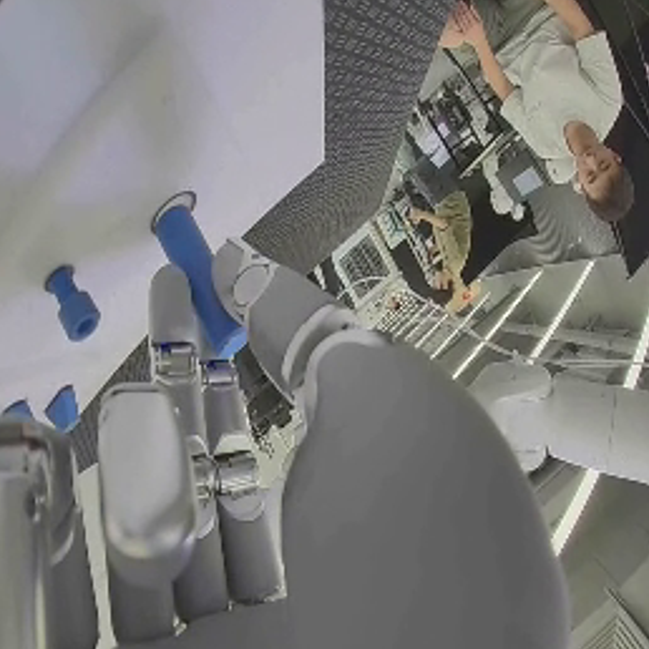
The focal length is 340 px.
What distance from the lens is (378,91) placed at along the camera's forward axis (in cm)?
20.1

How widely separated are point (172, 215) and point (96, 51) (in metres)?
0.067

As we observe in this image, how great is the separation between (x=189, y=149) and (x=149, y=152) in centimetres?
1.9

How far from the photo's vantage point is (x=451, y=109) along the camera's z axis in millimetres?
2450

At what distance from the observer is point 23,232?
0.234 ft

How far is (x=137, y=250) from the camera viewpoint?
0.130m

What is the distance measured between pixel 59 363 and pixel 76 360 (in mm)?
15

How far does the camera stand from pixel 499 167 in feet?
7.827

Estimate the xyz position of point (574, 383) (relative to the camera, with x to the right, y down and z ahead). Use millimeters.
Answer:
(332, 48, 382)

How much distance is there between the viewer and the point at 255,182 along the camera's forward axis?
178 mm

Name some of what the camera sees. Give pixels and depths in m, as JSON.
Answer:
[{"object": "blue peg", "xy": [194, 270], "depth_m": 0.120}]

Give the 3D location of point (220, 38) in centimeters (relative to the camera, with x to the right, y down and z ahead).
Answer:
(-2.8, -6.9, 8.6)

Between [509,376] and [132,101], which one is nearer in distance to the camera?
[132,101]

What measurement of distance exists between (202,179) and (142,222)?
3.0 centimetres

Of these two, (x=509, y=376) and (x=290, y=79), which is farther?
(x=509, y=376)

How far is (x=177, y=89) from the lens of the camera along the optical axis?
8.8 centimetres

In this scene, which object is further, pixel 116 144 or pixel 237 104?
pixel 237 104

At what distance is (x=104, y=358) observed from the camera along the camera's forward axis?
0.187 m
